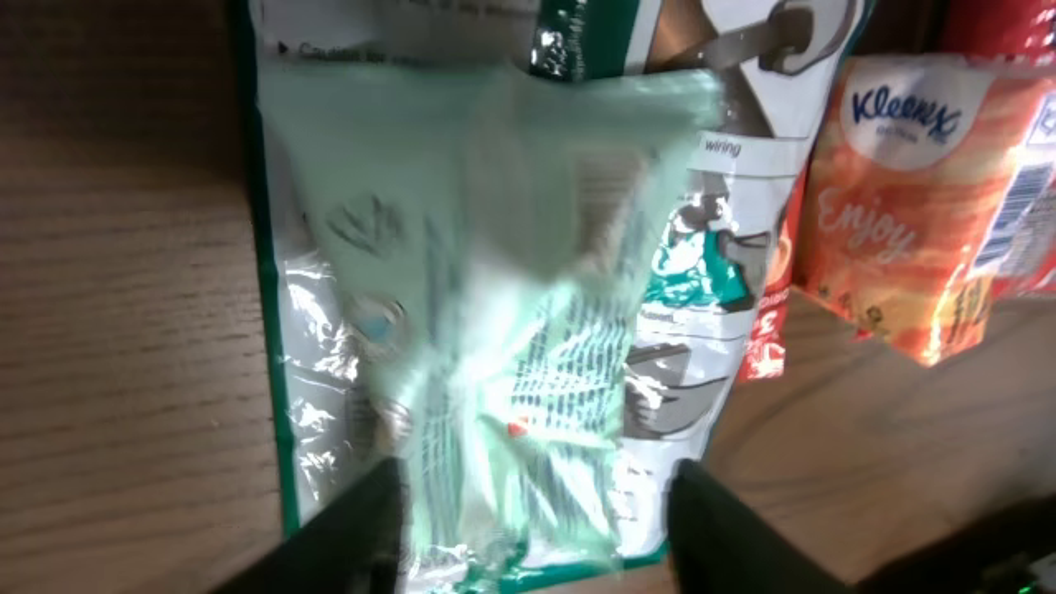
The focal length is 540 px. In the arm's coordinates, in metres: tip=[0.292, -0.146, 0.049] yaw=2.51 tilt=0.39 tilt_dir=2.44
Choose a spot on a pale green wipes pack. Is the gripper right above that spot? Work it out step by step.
Pale green wipes pack: pixel (489, 180)
Going straight down, the gripper lands at: (483, 404)
Error right in the image ≈ 0.003 m
Error up in the image ≈ 0.048 m
Image right, in the arm's axes = (cos(yaw), sin(yaw)) = (cos(2.51), sin(2.51)) = (-0.807, 0.590)
Image up, in the arm's axes = (-sin(yaw), cos(yaw)) = (-0.590, -0.807)
Move = error right × image right + error up × image up = 0.003 × (-0.807, 0.590) + 0.048 × (-0.590, -0.807) = (-0.031, -0.037) m
Goal = tip + move = (0.292, -0.146) + (-0.031, -0.037) = (0.261, -0.183) m
Length of the move = √((-0.031)² + (-0.037)²) = 0.048 m
Lined up (within 0.02 m)? 0.048 ≥ 0.02, so no
